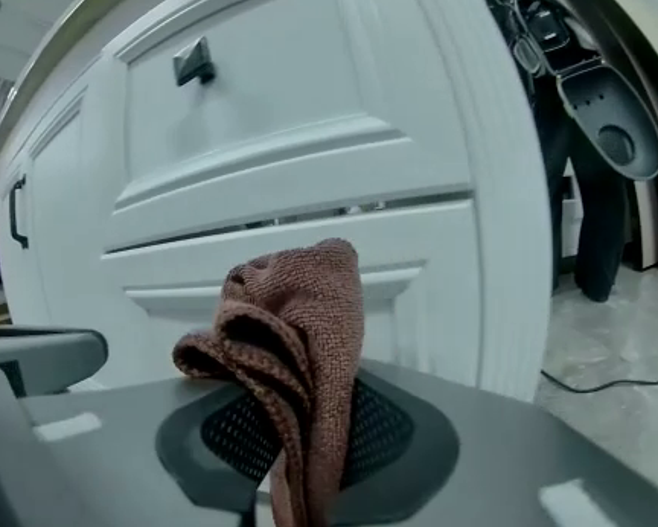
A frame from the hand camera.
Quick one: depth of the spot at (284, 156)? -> 11.8 cm
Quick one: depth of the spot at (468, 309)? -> 12.0 cm
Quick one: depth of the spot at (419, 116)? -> 10.3 cm
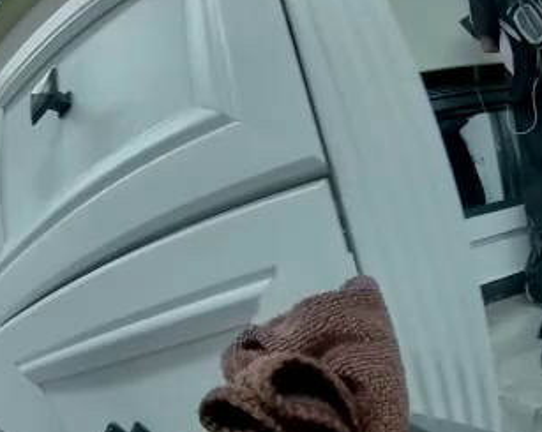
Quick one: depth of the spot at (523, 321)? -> 59.3 cm
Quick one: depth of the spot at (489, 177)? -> 96.5 cm
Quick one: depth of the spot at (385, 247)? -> 9.8 cm
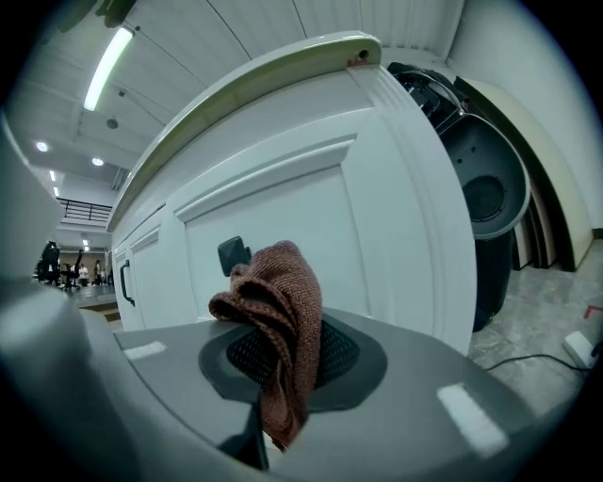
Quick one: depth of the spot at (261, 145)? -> 12.1 cm
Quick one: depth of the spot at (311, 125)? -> 10.8 cm
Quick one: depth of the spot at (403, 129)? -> 9.1 cm
